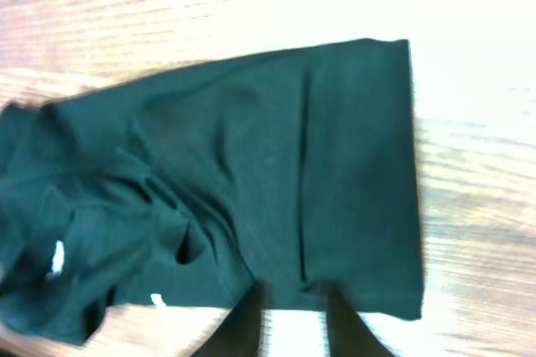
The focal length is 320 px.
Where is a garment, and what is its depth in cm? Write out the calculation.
Position in the image: (208, 178)
Edge pixels: (187, 68), (205, 306)
Apparent span = √((205 - 187)² + (306 - 68)²) = 239 px
True span ≈ 20.9 cm
Distance = focal length × true span / apparent span = 320 × 20.9 / 239 = 28.0 cm
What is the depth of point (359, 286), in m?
0.247
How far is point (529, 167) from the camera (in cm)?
19.8
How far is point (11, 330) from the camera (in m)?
0.416
